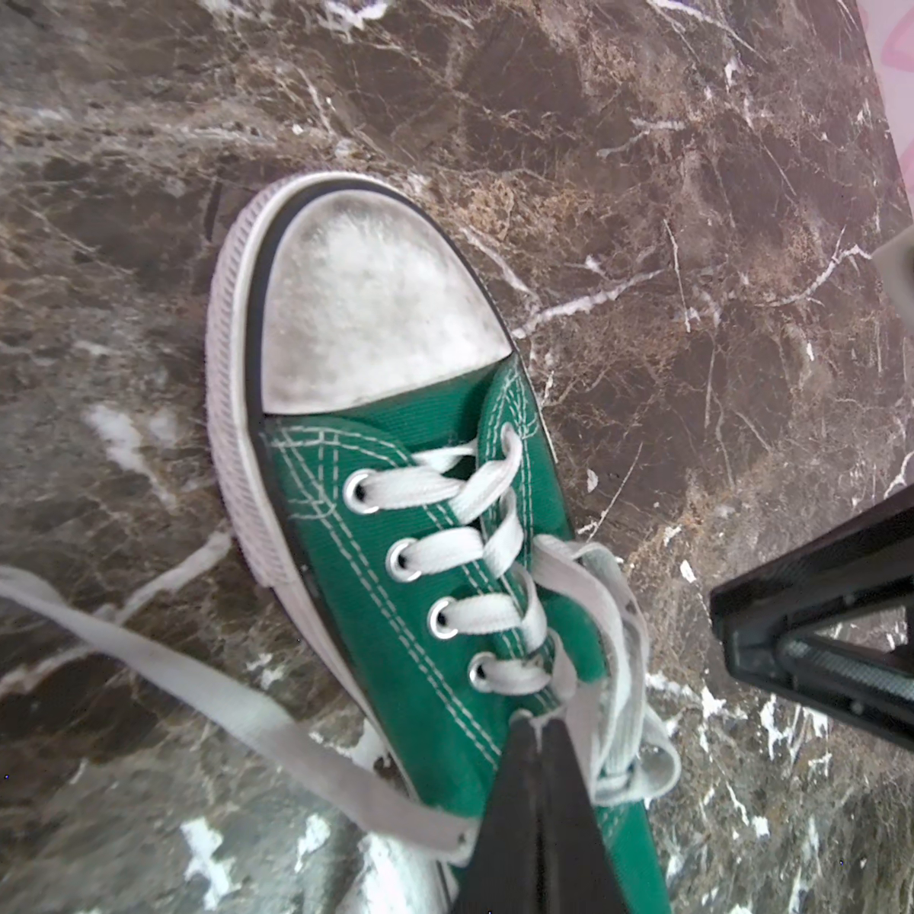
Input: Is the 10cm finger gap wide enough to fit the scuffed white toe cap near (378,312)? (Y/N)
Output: Y
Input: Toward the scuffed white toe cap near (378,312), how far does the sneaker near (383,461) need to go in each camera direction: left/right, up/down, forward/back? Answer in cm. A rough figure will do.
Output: left by 0; up by 3; forward by 0
